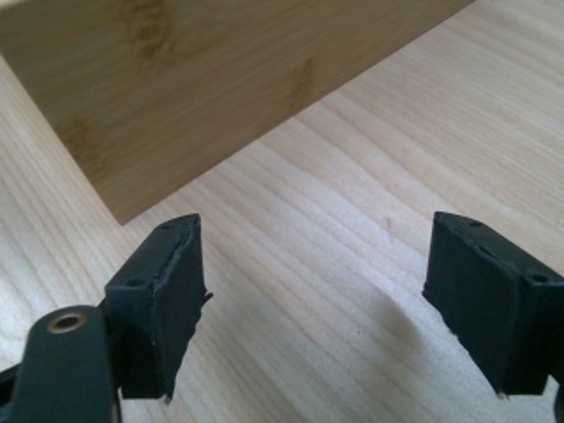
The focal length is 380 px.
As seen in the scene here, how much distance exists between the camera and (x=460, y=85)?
168mm

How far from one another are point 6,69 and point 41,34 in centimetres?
12.6

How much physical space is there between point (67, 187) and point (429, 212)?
0.420 ft

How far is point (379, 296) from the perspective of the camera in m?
0.12

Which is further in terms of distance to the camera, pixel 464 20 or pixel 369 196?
pixel 464 20

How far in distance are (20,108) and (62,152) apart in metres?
0.03

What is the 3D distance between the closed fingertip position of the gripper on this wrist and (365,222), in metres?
0.03

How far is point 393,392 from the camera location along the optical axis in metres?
0.10

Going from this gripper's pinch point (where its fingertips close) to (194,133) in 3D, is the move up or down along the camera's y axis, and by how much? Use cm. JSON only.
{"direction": "up", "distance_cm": 3.2}

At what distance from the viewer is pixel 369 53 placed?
0.17 metres

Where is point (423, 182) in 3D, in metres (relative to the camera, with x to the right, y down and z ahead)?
(0.052, -0.011, 0.139)

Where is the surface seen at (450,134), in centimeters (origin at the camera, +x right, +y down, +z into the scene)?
(6.7, -3.1, 15.2)

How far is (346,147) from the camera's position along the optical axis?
0.15 metres

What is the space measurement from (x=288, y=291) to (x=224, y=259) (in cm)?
2.3

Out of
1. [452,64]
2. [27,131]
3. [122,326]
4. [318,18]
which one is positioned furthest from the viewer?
[452,64]

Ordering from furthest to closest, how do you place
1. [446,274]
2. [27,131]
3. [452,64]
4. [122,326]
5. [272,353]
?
[452,64], [27,131], [272,353], [446,274], [122,326]

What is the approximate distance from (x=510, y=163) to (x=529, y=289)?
100 mm

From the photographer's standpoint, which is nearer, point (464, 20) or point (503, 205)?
point (503, 205)

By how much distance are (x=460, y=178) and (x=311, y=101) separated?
0.07m

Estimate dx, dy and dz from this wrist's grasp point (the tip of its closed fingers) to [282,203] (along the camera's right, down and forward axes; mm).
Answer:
(-9, -9, 21)

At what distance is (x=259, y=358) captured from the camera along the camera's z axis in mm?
106

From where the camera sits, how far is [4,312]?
0.11 meters

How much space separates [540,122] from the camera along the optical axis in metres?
0.16

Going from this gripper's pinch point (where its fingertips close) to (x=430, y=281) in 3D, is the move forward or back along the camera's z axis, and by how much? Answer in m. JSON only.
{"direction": "back", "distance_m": 0.019}

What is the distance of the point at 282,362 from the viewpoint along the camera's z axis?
0.348 ft

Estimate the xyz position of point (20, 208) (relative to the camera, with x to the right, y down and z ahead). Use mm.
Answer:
(-90, -1, 132)
